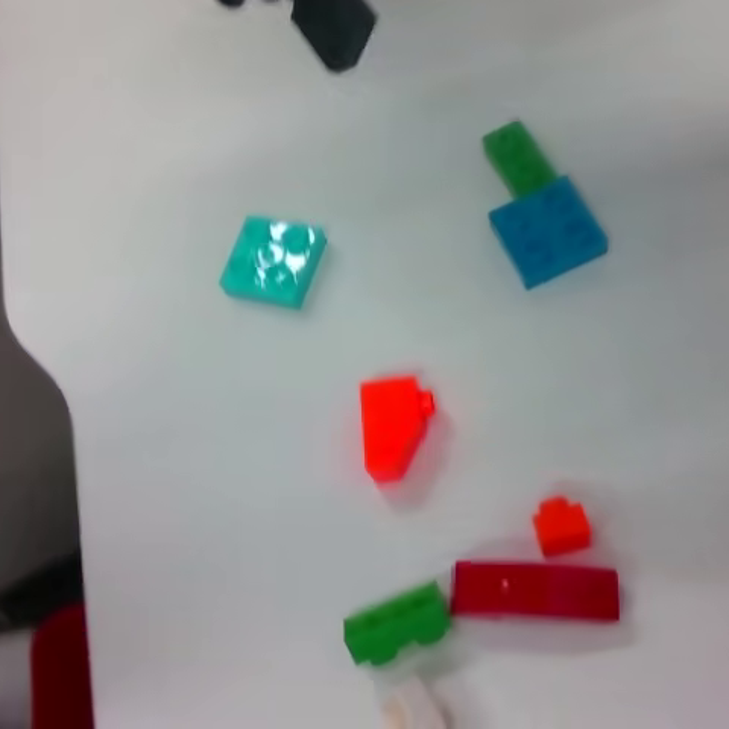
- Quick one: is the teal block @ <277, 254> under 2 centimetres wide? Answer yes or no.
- No.
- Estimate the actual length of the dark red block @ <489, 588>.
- About 4.7 centimetres.
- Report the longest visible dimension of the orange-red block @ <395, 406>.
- About 3.2 centimetres.
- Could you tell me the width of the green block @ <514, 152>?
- About 1.7 centimetres.
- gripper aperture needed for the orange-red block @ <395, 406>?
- About 2.0 centimetres.
